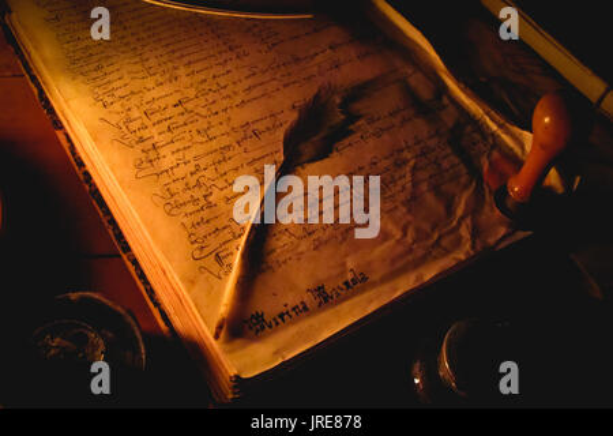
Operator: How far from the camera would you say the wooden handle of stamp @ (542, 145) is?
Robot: 40.9 centimeters
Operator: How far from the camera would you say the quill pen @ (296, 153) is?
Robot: 47.1 centimeters
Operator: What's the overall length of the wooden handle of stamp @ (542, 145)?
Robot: 7.4 centimeters
